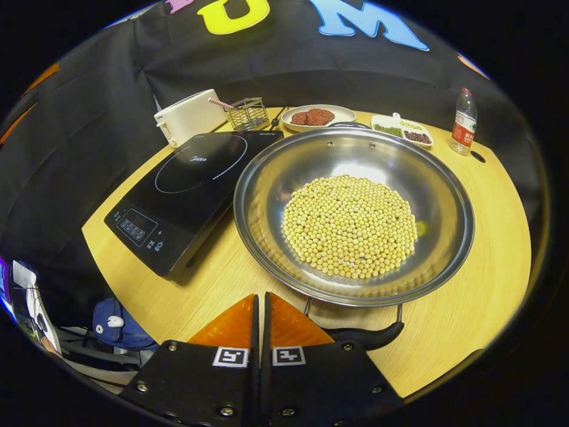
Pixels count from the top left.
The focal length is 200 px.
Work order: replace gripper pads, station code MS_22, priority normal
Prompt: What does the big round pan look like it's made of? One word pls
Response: Metal

Prompt: What depth does the camera see the plate seen at x=343, y=115 at?
Response: The plate seen at x=343, y=115 sits about 47.5 cm away.

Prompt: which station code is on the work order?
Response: The station code is MS_22.

Prompt: Which lies at the greater depth: the small divided dish seen at x=404, y=129 or the point at x=273, y=88?
Response: The point at x=273, y=88 is farther.

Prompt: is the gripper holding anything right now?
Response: No, its jaws are empty.

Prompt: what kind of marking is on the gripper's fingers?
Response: Each finger has a black and white square tag that looks like a fiducial marker.

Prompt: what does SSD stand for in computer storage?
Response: Solid-state drive

Prompt: How far is the wide steel pot seen at x=354, y=213 from the induction cooktop seen at x=188, y=190?
Response: roughly 23.5 cm

Prompt: How far does the camera sit from the white toaster seen at x=188, y=115?
Response: Around 43.5 cm.

